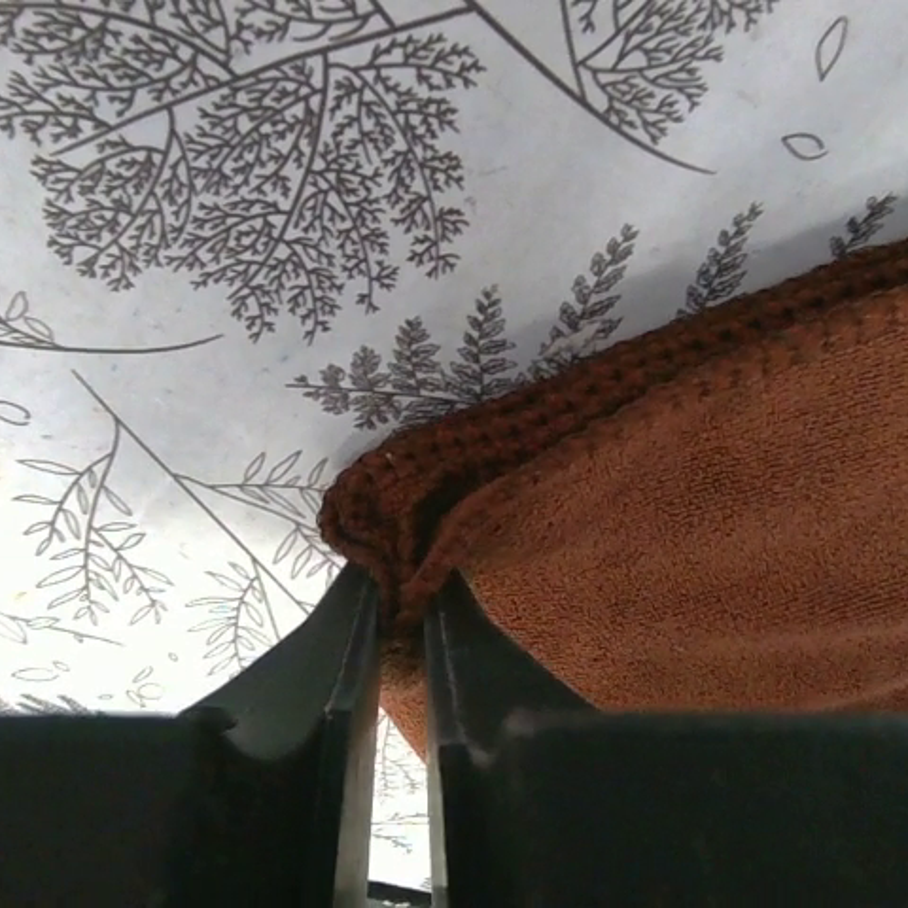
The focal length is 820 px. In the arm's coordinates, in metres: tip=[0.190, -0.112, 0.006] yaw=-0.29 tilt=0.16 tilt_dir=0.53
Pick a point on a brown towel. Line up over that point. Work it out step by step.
Brown towel: at (850, 500)
Going straight down, the gripper lands at: (399, 545)
Gap right in the picture ~ 0.083 m
Gap up in the picture ~ 0.010 m
Picture right, in the arm's axes = (cos(yaw), sin(yaw)) = (cos(-0.29), sin(-0.29)) = (0.958, -0.286)
Picture up, in the arm's axes = (-sin(yaw), cos(yaw)) = (0.286, 0.958)
Move = gap right * picture right + gap up * picture up = 0.083 * (0.958, -0.286) + 0.010 * (0.286, 0.958) = (0.082, -0.014) m
Target = tip + move = (0.190, -0.112) + (0.082, -0.014) = (0.272, -0.126) m
Distance to move = sqrt(0.082**2 + (-0.014)**2) = 0.083 m
Already lined up (within 0.02 m)? 0.083 >= 0.02, so no
